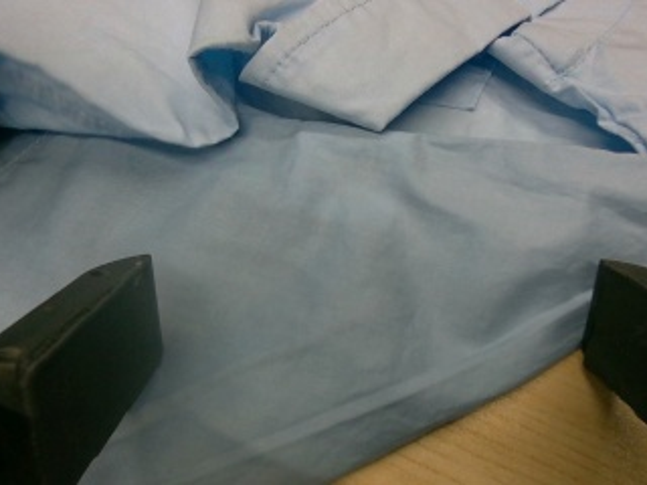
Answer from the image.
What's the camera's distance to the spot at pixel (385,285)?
9.0cm.
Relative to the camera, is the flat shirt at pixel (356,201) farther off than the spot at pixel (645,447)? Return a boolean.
True
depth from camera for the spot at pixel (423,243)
9.4cm.
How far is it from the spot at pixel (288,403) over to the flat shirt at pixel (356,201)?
4.6cm.
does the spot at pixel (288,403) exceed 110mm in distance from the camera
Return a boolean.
False
